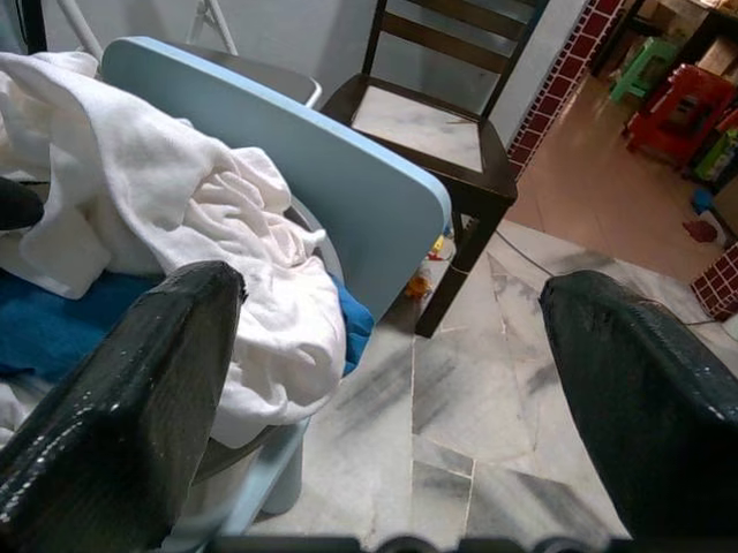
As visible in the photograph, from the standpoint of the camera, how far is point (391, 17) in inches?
41.22

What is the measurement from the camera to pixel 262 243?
275 millimetres

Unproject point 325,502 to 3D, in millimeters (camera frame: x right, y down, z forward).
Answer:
(-73, 393, 805)

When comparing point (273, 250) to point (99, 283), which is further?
point (273, 250)

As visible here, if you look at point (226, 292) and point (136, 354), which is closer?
point (136, 354)

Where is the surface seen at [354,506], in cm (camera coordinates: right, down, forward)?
(-2.4, 40.2, 81.3)

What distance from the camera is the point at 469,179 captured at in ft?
2.84

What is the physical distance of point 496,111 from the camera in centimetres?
121.8

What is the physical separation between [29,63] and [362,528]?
80.3cm

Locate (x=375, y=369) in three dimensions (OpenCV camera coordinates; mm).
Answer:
(15, 206, 1021)

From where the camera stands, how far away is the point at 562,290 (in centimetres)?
9.5

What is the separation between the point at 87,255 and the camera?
0.721ft

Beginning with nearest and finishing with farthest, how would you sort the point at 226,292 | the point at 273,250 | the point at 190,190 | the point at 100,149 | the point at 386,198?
1. the point at 226,292
2. the point at 100,149
3. the point at 190,190
4. the point at 273,250
5. the point at 386,198

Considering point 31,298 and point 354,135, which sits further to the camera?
point 354,135

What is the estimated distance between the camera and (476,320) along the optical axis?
1209mm

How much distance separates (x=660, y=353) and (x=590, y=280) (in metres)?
0.03

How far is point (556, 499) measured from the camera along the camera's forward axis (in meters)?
0.92

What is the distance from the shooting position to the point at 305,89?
978mm

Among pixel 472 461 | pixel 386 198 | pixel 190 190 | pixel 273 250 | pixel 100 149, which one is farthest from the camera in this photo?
pixel 472 461

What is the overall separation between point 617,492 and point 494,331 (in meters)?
1.16

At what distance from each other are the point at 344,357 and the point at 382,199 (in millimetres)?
185

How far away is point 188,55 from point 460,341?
2.922ft

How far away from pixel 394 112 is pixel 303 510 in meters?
0.79
